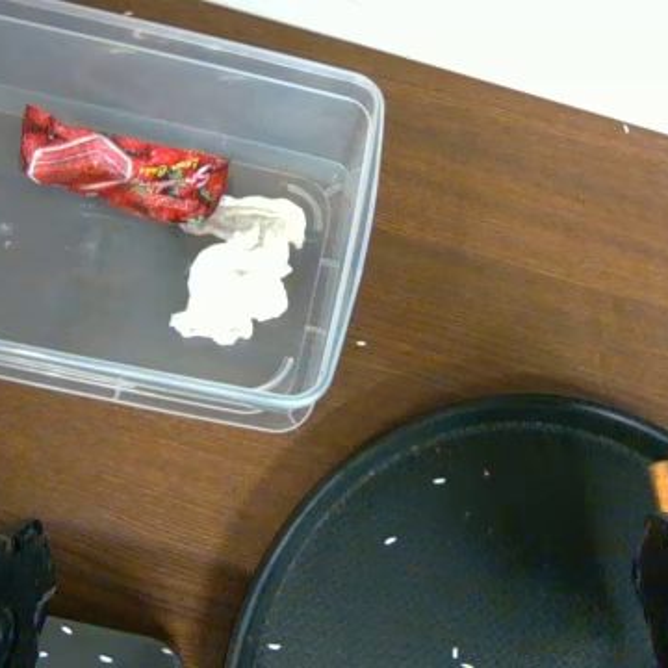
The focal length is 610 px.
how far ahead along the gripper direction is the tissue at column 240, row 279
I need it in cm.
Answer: ~27.0cm
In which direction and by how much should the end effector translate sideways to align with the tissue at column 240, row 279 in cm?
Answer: left: 6.6cm
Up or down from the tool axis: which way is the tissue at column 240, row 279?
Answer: down
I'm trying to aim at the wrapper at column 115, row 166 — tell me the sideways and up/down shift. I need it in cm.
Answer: left: 14.9cm; up: 0.1cm
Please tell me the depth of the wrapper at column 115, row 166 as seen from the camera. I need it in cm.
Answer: ~38.2cm
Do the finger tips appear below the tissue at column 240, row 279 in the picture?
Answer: yes
